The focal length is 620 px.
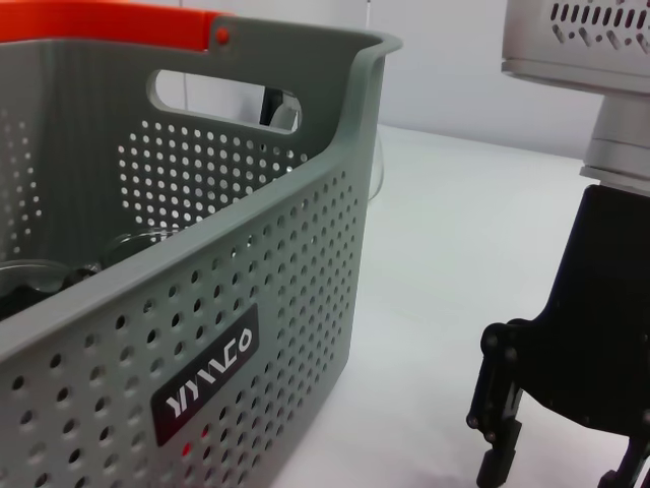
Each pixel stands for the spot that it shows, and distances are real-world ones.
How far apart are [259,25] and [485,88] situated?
54.8 cm

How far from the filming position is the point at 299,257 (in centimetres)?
25.4

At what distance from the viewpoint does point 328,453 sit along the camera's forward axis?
31.5 cm

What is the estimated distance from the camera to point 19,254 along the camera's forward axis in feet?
1.380

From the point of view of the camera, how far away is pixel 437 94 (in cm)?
86.1

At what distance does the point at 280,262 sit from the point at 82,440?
3.94 inches

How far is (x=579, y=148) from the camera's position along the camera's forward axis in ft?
2.688

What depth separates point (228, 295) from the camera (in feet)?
0.684

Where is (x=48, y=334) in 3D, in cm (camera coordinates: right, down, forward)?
(-5.9, 1.9, 13.6)

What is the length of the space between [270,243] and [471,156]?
23.92 inches

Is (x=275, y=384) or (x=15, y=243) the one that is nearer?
(x=275, y=384)

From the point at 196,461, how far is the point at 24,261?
0.226 metres

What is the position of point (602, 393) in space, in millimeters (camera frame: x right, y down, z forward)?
(98, 50, 215)

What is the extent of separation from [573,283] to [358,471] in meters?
0.150

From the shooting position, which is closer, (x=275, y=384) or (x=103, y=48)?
(x=275, y=384)

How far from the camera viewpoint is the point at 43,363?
0.477 ft

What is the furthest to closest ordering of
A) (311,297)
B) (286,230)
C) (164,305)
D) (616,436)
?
(616,436)
(311,297)
(286,230)
(164,305)

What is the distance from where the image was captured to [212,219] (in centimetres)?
18.9

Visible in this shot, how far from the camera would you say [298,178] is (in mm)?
228

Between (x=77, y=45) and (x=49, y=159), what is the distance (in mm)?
77

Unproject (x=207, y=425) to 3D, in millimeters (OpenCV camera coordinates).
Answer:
(-39, 63, 219)

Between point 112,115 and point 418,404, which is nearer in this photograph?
point 418,404

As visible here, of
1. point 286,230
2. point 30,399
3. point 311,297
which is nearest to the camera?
point 30,399
